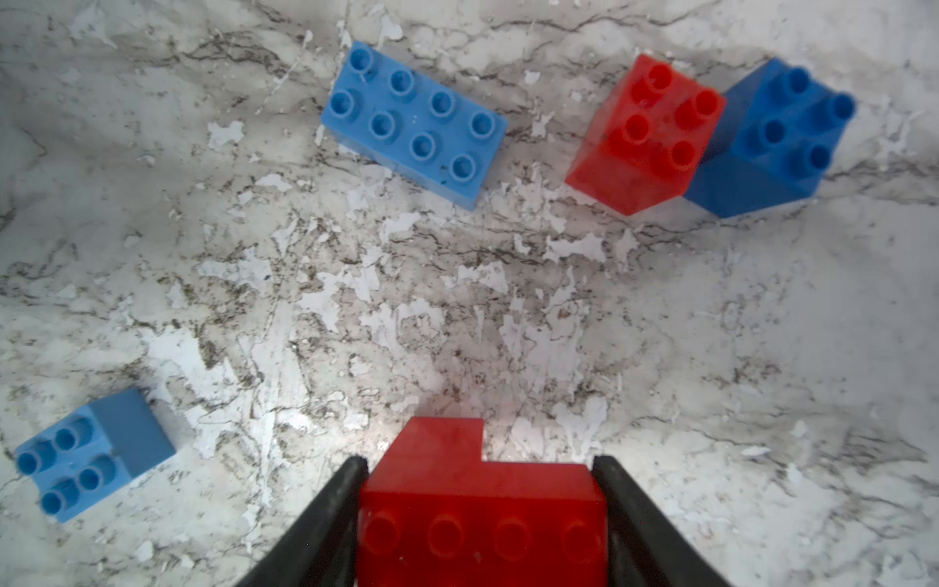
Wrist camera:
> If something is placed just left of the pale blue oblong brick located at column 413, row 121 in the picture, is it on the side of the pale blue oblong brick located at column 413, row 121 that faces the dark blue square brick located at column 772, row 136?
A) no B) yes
A
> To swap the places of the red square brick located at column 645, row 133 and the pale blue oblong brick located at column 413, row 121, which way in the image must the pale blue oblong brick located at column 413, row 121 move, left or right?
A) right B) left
A
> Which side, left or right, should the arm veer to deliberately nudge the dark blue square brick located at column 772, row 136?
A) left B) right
B
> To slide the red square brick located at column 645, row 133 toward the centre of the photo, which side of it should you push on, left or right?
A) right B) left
A
